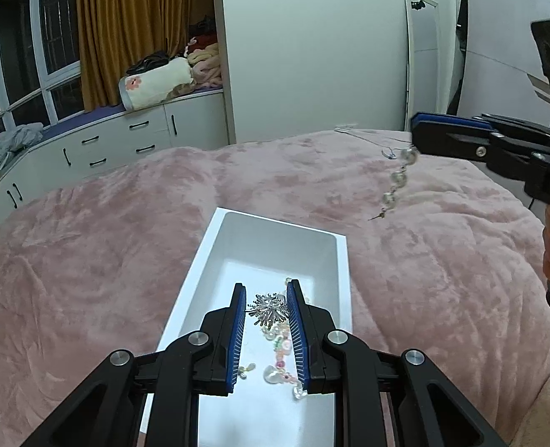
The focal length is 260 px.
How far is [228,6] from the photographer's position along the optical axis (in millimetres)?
843

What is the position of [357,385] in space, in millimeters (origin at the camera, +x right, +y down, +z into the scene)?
(23, 43, 57)

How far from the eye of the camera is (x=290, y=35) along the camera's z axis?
1.026 metres

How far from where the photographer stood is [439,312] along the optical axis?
35.1 cm

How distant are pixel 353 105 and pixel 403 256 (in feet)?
4.154

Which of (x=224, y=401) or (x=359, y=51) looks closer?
(x=224, y=401)

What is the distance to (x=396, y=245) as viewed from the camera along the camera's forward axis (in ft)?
1.550

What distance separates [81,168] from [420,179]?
1859mm

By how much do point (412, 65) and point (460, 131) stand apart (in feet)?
5.901

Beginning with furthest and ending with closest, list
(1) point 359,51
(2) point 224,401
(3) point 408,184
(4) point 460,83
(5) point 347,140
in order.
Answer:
(4) point 460,83 > (1) point 359,51 > (5) point 347,140 > (3) point 408,184 > (2) point 224,401

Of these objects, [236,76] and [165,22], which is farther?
[165,22]

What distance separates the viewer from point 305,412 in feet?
0.814

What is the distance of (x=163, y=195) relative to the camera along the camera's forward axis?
501 mm

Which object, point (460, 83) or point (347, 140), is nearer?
point (347, 140)

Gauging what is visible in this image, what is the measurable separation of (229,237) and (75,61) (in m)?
2.205

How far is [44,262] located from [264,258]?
0.523 m

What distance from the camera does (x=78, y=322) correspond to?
32.3cm

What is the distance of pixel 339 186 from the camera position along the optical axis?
2.022 ft

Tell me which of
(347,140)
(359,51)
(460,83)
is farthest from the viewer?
(460,83)

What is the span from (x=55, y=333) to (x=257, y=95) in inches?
49.44

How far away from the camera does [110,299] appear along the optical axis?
0.356 meters

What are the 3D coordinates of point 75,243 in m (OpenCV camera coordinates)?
(-0.459, 0.046, 0.459)

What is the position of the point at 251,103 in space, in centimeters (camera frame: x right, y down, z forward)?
(-11.5, -60.8, 119.5)
